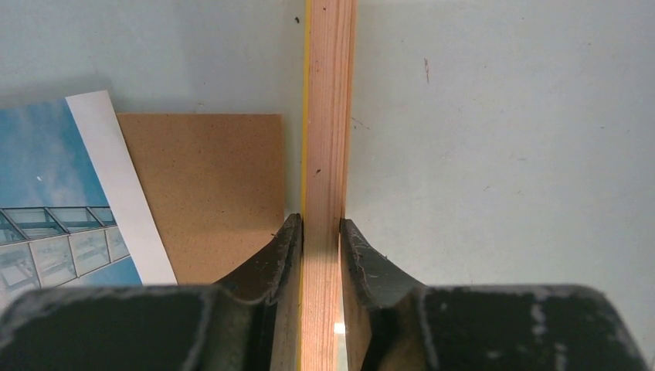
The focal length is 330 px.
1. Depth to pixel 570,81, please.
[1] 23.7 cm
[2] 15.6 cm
[2] 15.6 cm
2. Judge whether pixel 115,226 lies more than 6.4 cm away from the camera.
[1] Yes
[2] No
[1] Yes
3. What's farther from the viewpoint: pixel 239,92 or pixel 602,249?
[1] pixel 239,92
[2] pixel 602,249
[2] pixel 602,249
